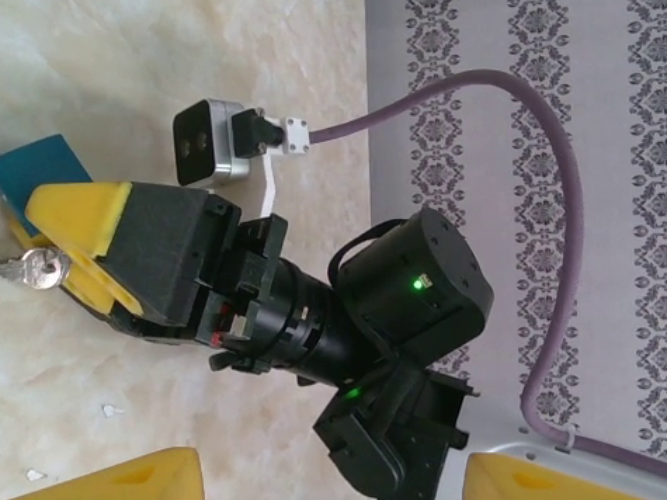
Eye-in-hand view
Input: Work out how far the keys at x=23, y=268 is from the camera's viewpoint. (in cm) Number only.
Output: 23.9
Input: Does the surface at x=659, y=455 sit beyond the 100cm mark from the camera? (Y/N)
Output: N
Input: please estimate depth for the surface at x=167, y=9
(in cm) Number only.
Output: 36.5
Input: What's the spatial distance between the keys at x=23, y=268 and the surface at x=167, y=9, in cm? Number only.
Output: 20.9
